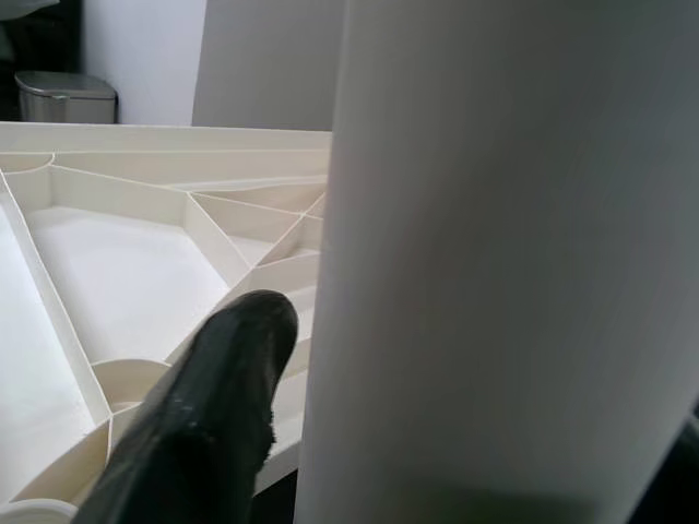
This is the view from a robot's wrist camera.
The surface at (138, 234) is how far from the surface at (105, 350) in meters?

0.116

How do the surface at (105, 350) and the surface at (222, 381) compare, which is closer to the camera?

surface at (222, 381)

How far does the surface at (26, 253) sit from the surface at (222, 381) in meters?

0.209

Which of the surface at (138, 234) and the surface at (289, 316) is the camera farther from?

surface at (138, 234)

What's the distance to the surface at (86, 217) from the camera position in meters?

0.290

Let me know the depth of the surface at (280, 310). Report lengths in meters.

0.090

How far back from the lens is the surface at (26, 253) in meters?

0.218

